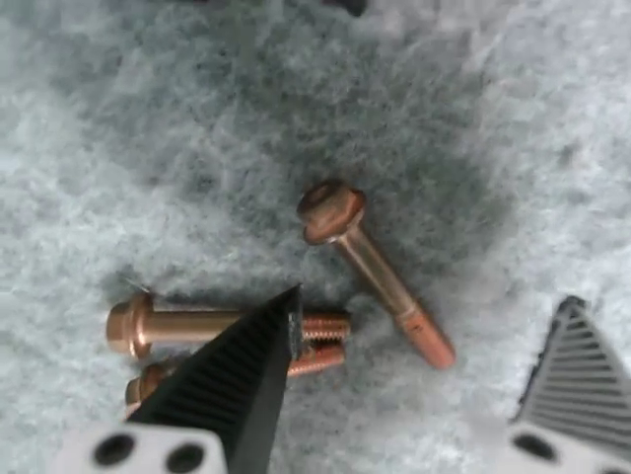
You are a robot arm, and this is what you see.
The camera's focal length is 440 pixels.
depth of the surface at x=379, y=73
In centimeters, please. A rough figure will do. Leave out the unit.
11
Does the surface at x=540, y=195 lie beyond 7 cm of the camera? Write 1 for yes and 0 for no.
1
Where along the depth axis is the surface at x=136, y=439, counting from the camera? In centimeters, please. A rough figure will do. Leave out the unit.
7
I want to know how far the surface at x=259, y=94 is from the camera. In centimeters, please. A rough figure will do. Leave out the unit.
12
